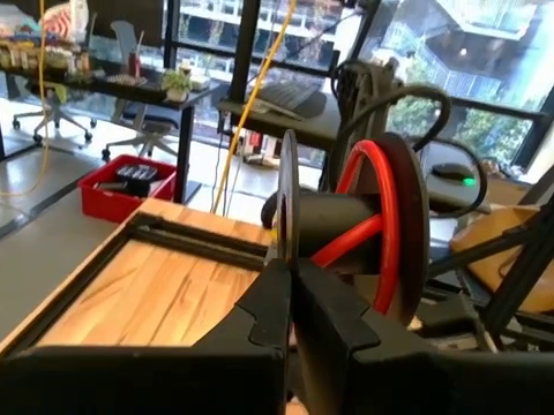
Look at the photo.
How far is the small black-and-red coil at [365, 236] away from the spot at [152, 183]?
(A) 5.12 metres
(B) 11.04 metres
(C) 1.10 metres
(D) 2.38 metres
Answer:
D
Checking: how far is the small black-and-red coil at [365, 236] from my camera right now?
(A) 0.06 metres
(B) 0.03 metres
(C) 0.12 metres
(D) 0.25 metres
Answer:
C
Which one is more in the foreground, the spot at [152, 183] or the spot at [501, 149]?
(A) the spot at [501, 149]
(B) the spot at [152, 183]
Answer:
B
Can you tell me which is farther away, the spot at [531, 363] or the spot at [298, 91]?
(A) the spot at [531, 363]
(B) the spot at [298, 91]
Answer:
B
